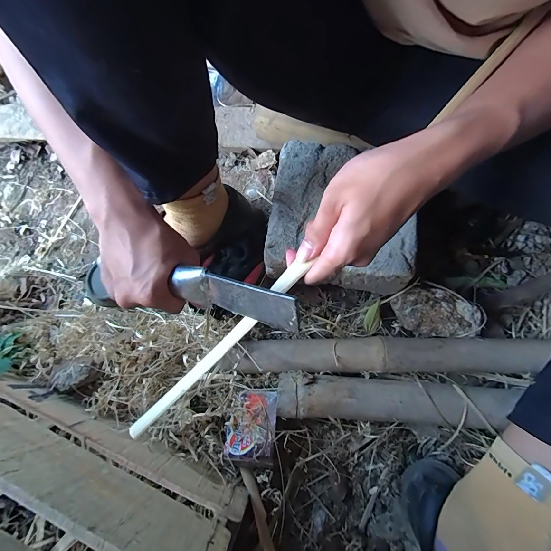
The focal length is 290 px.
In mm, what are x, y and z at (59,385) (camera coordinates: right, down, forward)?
(-283, 144, 385)

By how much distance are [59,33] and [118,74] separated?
2.9 centimetres

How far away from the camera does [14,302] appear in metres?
0.47

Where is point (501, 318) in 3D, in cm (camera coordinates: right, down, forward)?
(34.2, 6.5, 44.6)

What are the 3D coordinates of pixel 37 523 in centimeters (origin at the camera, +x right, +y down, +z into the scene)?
(-31.9, 33.2, 39.5)

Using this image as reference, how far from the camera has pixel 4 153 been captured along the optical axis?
57.6cm

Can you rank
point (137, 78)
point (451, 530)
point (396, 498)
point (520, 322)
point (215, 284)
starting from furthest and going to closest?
point (520, 322), point (396, 498), point (451, 530), point (215, 284), point (137, 78)

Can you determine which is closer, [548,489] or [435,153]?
[435,153]

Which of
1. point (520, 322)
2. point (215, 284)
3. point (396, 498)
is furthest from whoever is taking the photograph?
point (520, 322)

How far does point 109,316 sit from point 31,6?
372mm

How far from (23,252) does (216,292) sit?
18.67 inches

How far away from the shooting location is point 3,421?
0.935 feet

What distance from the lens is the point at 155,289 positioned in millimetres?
272

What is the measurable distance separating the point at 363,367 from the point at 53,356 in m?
0.43

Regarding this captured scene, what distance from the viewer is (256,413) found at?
0.39m

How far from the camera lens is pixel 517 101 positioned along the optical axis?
0.20 m

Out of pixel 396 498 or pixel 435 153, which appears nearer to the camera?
pixel 435 153

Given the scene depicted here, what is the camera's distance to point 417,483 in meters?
0.36

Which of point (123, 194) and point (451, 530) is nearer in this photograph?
point (123, 194)

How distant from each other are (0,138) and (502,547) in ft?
3.12

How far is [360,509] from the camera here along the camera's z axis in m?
0.40

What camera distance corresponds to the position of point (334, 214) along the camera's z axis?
22.7cm

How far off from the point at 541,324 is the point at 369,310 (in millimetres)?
248
